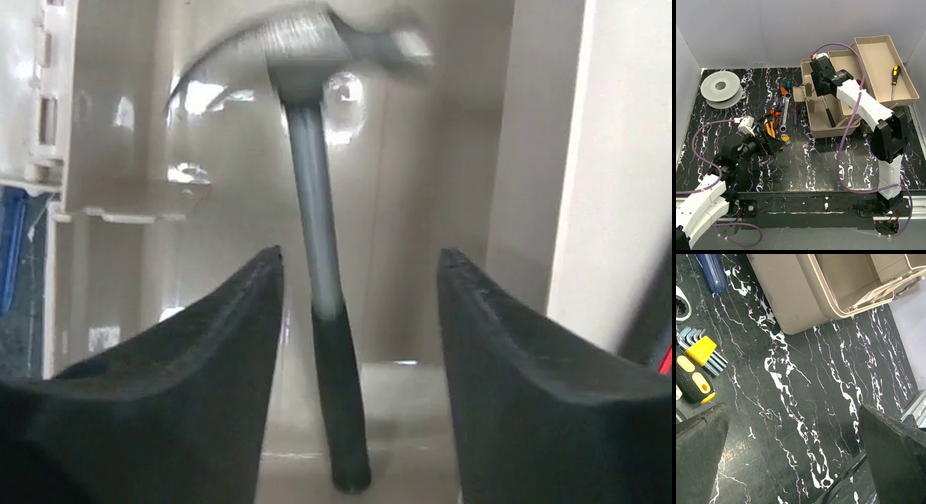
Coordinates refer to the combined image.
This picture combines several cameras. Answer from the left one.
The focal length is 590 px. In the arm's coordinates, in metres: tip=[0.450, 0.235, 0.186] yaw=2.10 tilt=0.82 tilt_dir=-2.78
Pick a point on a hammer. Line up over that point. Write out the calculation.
Hammer: at (313, 42)
Where the gripper would land: (303, 200)
Offset right in the picture: about -0.004 m
Offset up in the picture: about 0.065 m
Picture right, in the arm's axes = (cos(yaw), sin(yaw)) = (cos(2.10), sin(2.10)) = (-0.505, 0.863)
Picture up, in the arm's axes = (-sin(yaw), cos(yaw)) = (-0.863, -0.505)
Move = offset right * picture right + offset up * picture up = -0.004 * (-0.505, 0.863) + 0.065 * (-0.863, -0.505) = (-0.054, -0.036) m
Target = tip + move = (0.450, 0.235) + (-0.054, -0.036) = (0.396, 0.199) m
Length of the move = sqrt((-0.054)^2 + (-0.036)^2) = 0.065 m
Lined up before moving (within 0.02 m)? 0.065 >= 0.02, so no
